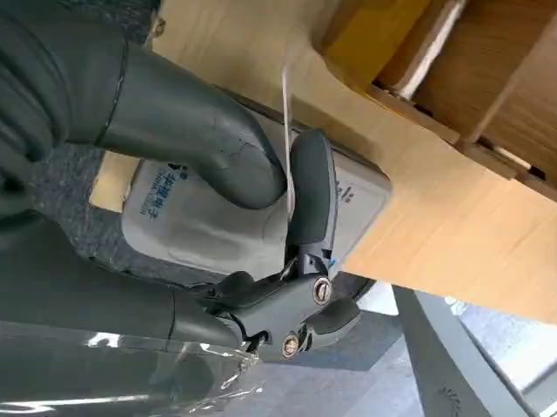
Q1. how far the point at x=358, y=367 from the thin white card at x=285, y=129
I need it in meters. Roughly is fine. Use a full sentence.
A1. The straight-line distance between the point at x=358, y=367 and the thin white card at x=285, y=129 is 1.91 m.

Q2. I'm trying to figure out if the point at x=371, y=80 or the thin white card at x=285, y=129 is closer to the camera. Which? Use a full sentence.
A2. The point at x=371, y=80 and the thin white card at x=285, y=129 differ in depth, and the closer of them is the point at x=371, y=80.

Q3. Which is more close to camera, the point at x=538, y=314 or the point at x=535, y=162? Use a full sentence.
A3. For the point at x=538, y=314 versus the point at x=535, y=162, closer to the camera is the point at x=535, y=162.

Q4. What is the depth value of the grey sensor at x=184, y=221 in meters? Roughly is fine. Use a full sentence.
A4. Seen from the camera, the grey sensor at x=184, y=221 lies at a depth of 0.18 m.

Q5. What's the distance from my viewpoint to the point at x=177, y=29 in meters? Roughly is fine. Use a full sentence.
A5. From where the picture was taken, the point at x=177, y=29 is about 0.16 m away.

Q6. If I drew a straight line from the grey sensor at x=184, y=221 to the point at x=535, y=162, how long would it be in meters? Roughly is fine. Use a full sentence.
A6. The segment joining the grey sensor at x=184, y=221 and the point at x=535, y=162 has a length of 0.17 m.

